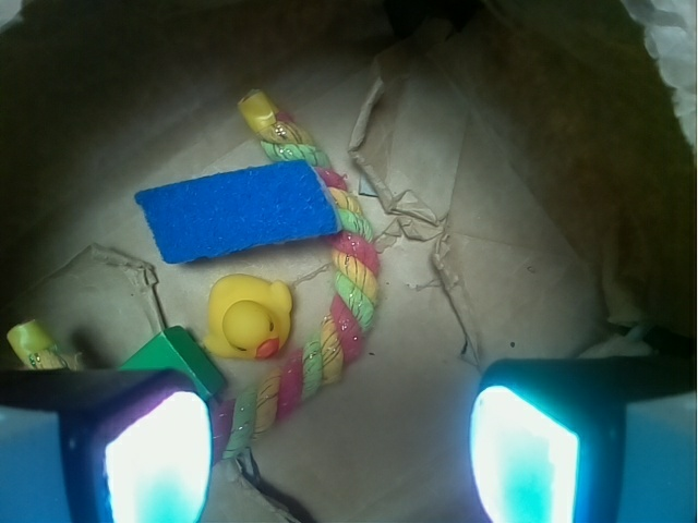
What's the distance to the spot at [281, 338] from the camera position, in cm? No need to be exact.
14 cm
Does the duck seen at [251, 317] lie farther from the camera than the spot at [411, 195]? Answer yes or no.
no
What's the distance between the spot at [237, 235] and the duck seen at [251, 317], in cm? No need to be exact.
3 cm
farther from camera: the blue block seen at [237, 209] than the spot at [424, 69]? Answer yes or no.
no
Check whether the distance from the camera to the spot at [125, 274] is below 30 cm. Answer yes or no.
yes
